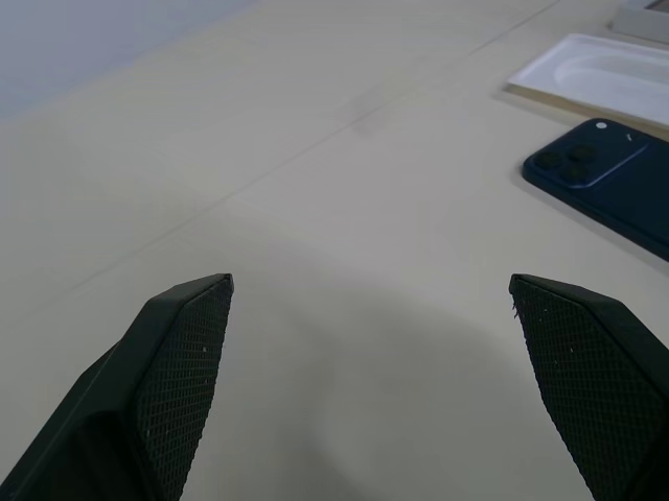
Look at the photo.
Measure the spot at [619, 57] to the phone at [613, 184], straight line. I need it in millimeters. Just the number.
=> 148
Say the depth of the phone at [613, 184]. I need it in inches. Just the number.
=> 9.0
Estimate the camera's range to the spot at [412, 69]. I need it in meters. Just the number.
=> 0.369
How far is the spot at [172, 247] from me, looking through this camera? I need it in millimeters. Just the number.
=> 258
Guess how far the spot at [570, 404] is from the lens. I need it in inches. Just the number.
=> 3.0
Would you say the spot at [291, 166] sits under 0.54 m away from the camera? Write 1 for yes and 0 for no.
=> 1
